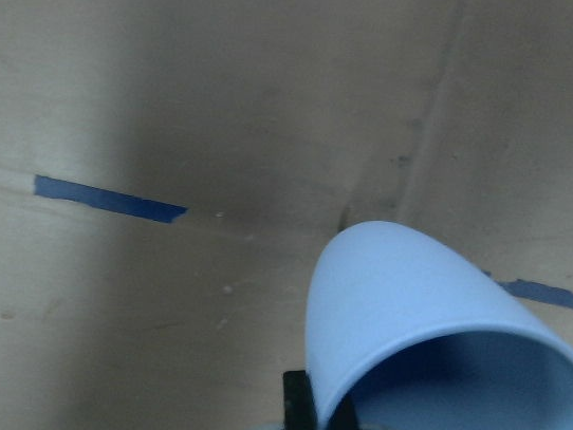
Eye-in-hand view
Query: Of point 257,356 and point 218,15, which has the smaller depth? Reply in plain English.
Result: Point 218,15 is the nearer one.
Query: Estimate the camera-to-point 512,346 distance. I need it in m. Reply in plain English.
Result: Approximately 0.17 m.
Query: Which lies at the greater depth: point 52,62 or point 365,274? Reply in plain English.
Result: Probably point 52,62.
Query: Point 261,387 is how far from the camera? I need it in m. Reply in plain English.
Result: It's about 0.27 m away.
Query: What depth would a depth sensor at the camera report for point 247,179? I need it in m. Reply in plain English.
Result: 0.24 m.
